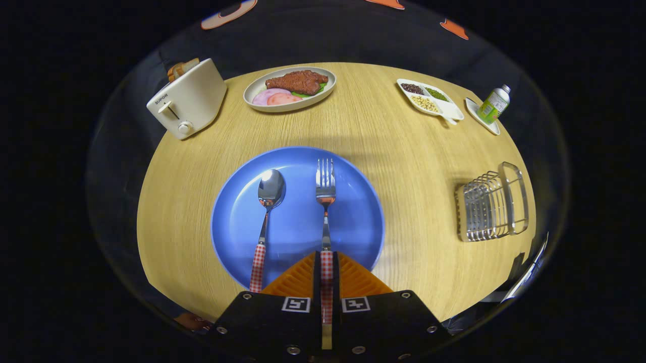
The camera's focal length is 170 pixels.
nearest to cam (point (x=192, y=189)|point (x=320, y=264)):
point (x=320, y=264)
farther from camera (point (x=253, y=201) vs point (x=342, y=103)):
point (x=342, y=103)
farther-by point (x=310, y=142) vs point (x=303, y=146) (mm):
43
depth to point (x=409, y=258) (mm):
172
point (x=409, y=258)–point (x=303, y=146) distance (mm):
211
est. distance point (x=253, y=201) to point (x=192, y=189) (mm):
140
